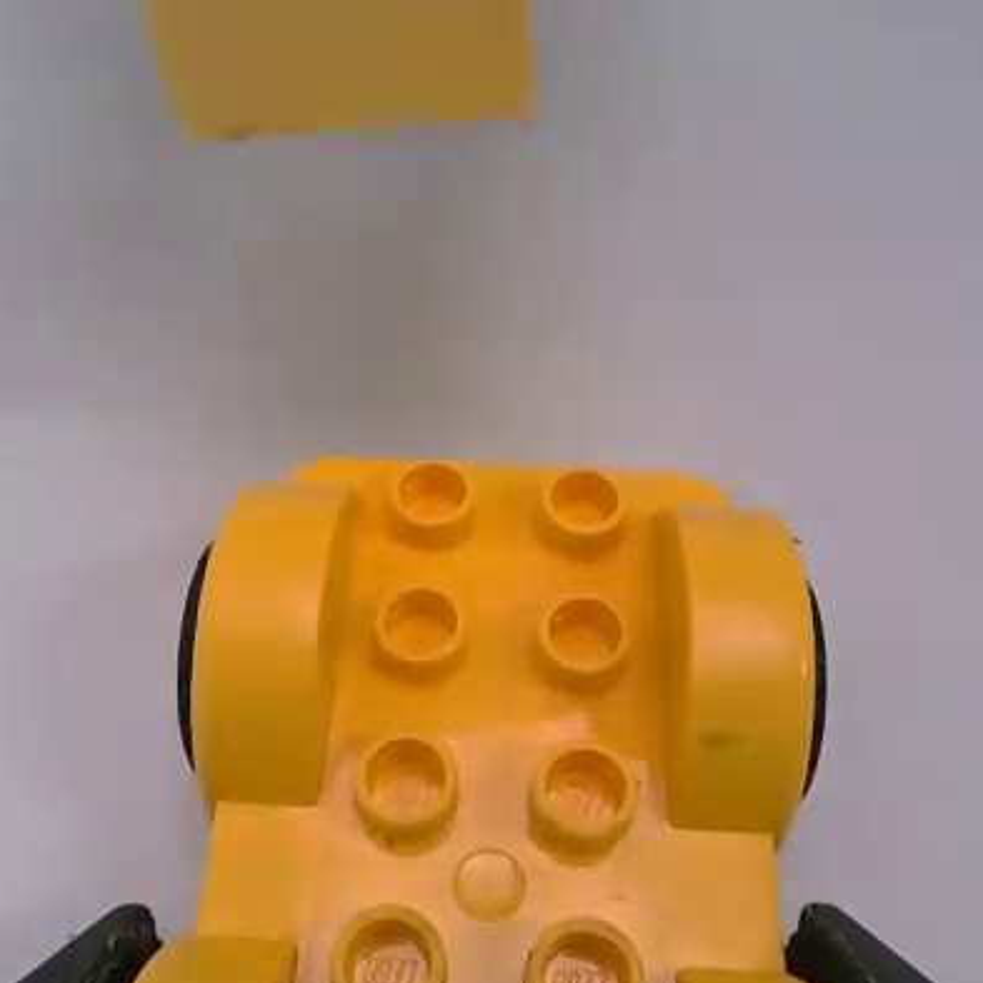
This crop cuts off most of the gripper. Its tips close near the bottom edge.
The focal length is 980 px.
Tell me how the hand must move, in its own frame, to be at the yellow block at (251, 63). No need to be exact.
Answer:
2cm to the left, 8cm up and 3cm forward
